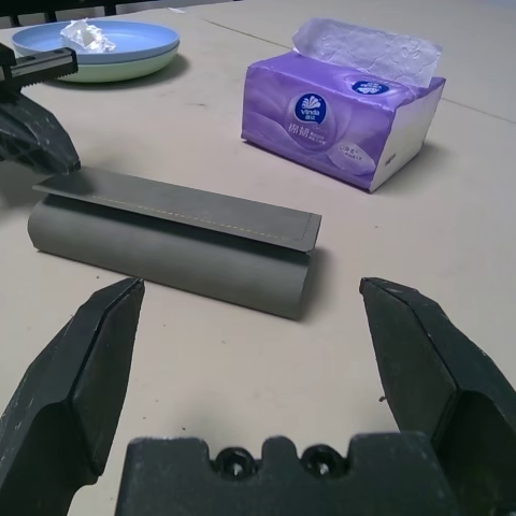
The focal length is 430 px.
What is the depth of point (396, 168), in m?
0.321
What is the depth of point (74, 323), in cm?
9.5
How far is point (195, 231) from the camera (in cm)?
21.7
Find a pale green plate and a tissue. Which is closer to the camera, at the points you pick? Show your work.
Pale green plate: at (134, 69), depth ~ 45.3 cm
Tissue: at (390, 56), depth ~ 29.5 cm
Comparison: 29.5 < 45.3
Answer: tissue
